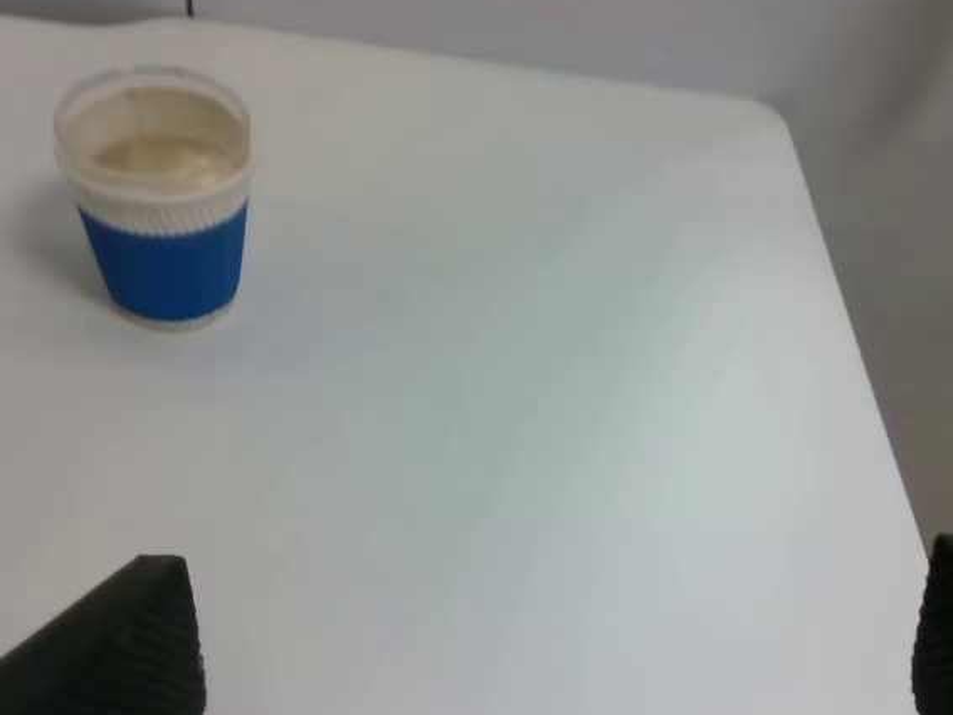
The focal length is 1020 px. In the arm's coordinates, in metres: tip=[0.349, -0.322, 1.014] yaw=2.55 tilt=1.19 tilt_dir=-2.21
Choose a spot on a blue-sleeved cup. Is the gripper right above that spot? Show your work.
Blue-sleeved cup: pixel (160, 199)
Spot straight below the gripper: below the image
Error right in the image ≈ -0.105 m
Error up in the image ≈ 0.210 m
Image right, in the arm's axes = (cos(yaw), sin(yaw)) = (cos(2.55), sin(2.55)) = (-0.830, 0.558)
Image up, in the arm's axes = (-sin(yaw), cos(yaw)) = (-0.558, -0.830)
Move = error right * image right + error up * image up = -0.105 * (-0.830, 0.558) + 0.210 * (-0.558, -0.830) = (-0.030, -0.233) m
New position = tip + move = (0.349, -0.322) + (-0.030, -0.233) = (0.319, -0.555) m
Distance to move = sqrt((-0.030)^2 + (-0.233)^2) = 0.235 m
Lined up (within 0.02 m)? 0.235 >= 0.02, so no
